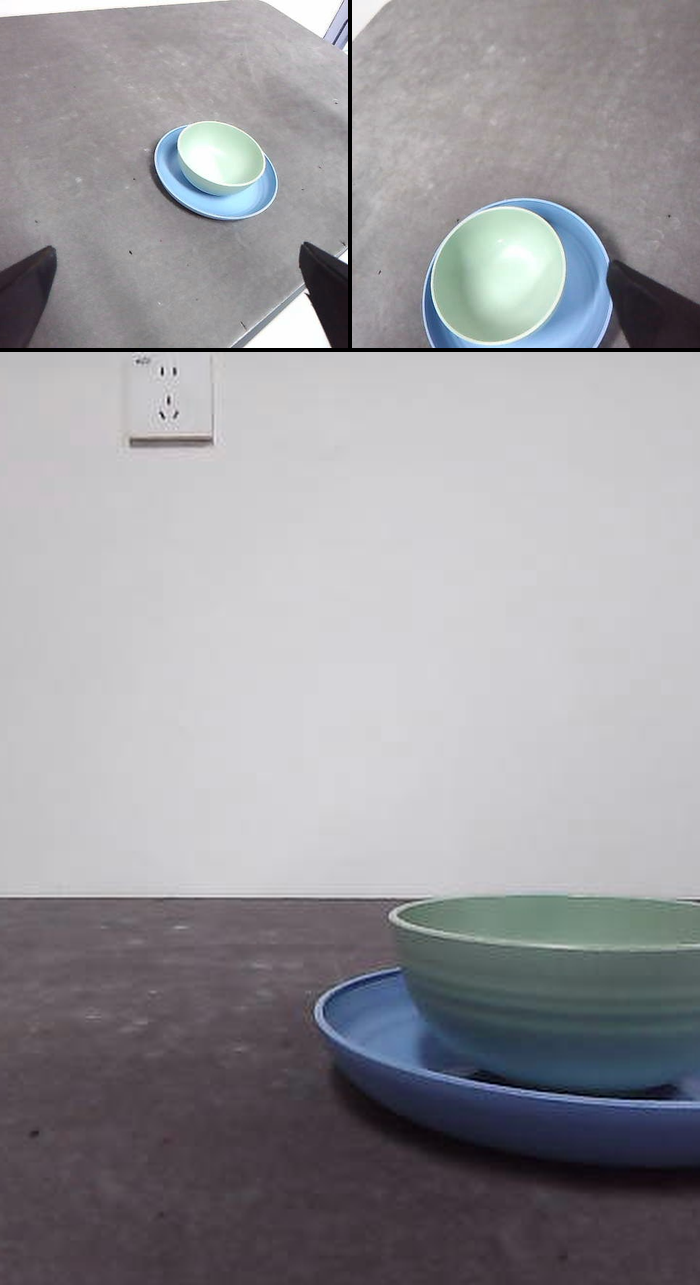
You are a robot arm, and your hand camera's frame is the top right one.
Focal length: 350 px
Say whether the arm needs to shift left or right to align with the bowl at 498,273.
right

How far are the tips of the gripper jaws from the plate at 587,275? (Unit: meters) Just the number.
0.266

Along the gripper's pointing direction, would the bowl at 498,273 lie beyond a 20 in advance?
No.

